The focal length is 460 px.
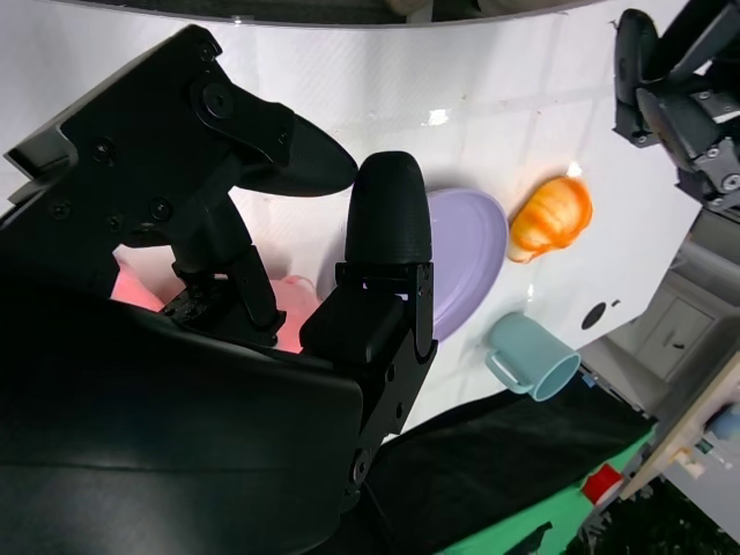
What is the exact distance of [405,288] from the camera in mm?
121

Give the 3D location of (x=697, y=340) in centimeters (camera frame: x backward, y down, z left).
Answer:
(-193.9, 25.7, -139.6)

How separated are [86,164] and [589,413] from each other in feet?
3.896

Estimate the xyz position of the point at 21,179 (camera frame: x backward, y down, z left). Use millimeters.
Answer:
(-228, -51, 178)

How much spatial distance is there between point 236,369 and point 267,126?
0.155 feet

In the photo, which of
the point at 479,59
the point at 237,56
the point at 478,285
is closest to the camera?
the point at 237,56

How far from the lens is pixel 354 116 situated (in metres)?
0.315

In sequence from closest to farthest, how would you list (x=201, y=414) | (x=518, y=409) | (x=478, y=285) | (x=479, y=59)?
1. (x=201, y=414)
2. (x=479, y=59)
3. (x=478, y=285)
4. (x=518, y=409)

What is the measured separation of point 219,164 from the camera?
0.082 metres

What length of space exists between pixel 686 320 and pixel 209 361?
2.359 metres

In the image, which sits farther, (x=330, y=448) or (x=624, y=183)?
(x=624, y=183)

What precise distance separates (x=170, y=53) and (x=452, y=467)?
970mm

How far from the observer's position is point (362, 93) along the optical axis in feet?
1.013

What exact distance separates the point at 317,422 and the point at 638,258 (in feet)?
2.618

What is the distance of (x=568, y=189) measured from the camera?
462 millimetres

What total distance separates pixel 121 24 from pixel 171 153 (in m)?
0.197

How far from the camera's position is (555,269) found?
23.53 inches

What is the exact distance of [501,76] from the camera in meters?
0.368

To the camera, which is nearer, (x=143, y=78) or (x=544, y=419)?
(x=143, y=78)

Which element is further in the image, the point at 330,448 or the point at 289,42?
the point at 289,42

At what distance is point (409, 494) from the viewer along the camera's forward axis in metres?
0.883

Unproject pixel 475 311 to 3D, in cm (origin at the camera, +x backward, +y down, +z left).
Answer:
(-51.0, 3.4, -11.5)

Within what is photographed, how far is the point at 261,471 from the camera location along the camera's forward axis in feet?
0.229
